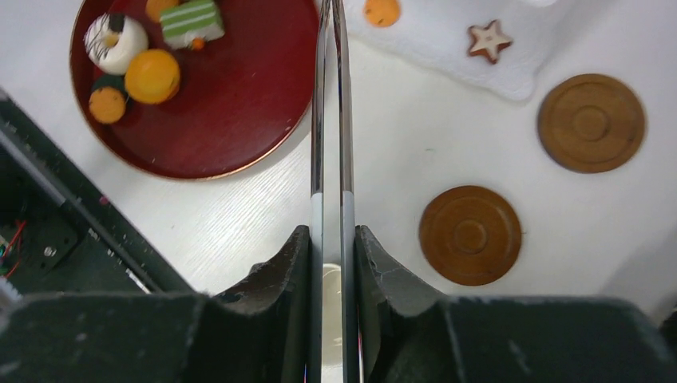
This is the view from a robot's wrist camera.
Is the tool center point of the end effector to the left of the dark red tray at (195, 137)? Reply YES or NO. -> NO
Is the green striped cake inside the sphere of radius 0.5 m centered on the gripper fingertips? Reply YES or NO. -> YES
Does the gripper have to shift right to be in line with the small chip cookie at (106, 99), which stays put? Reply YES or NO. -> NO
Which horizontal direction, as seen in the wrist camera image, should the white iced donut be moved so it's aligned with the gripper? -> Right
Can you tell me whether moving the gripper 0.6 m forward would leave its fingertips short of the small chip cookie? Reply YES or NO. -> NO
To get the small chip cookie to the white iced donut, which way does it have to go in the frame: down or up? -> Up
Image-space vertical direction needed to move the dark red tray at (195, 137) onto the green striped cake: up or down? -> Up
